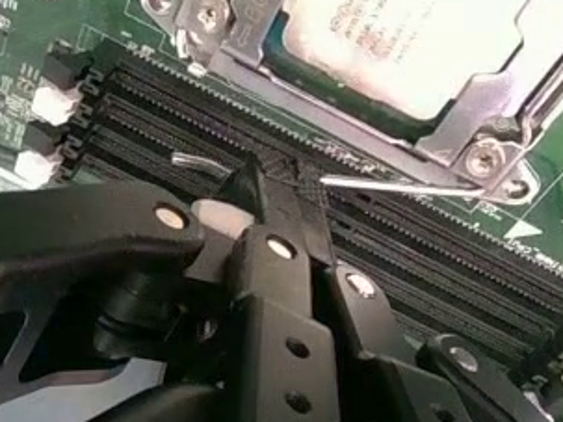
Seen from the camera, the thin locking lever at [394, 183] lies at a depth of 0.183 meters.
The camera sees the spot at [303, 12] at a depth of 0.156 meters.
The distance from the camera to the spot at [138, 51] comes out to 0.178 meters.
The camera depth at the spot at [220, 34] is 0.166 meters.
The camera sees the spot at [487, 237] at a depth of 0.188 meters.
Taking depth into account, the spot at [220, 34] and the thin locking lever at [394, 183] are 0.055 meters apart.
